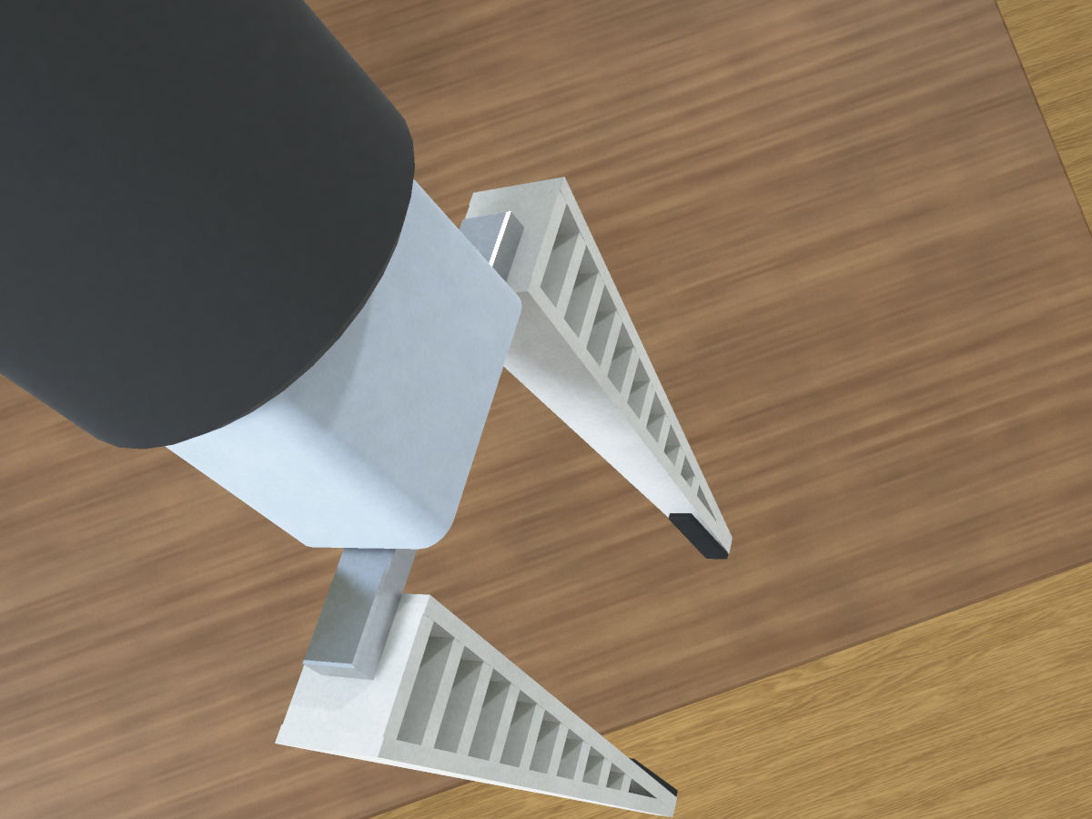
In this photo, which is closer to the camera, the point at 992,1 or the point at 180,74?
the point at 180,74

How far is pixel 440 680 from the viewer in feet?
0.713

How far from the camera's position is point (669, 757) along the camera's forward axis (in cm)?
138.0

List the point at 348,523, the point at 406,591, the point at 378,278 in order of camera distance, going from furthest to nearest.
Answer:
the point at 406,591
the point at 348,523
the point at 378,278

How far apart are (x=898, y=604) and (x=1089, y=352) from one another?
0.150m

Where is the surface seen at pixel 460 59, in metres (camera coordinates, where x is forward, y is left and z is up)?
(0.632, 0.041, 0.170)

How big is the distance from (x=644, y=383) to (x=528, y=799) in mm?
1167

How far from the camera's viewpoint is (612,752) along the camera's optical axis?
269mm

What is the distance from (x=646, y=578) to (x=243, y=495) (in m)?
0.406

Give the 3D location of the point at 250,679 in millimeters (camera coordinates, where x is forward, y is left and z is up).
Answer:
(595, 135, -123)

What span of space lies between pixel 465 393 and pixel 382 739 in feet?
0.186

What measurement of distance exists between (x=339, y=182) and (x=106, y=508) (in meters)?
0.478

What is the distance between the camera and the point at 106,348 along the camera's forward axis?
16.2 centimetres

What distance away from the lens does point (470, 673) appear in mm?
228

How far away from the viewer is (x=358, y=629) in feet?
0.689

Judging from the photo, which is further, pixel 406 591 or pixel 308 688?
pixel 406 591

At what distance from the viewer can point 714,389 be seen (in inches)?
24.07

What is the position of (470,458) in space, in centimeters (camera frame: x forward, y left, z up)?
(21.5, 1.3, -0.8)

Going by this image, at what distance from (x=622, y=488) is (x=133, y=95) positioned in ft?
1.553

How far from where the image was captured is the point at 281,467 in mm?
196

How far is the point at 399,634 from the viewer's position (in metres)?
0.213

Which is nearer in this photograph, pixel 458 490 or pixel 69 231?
pixel 69 231

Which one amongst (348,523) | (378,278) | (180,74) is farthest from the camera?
(348,523)
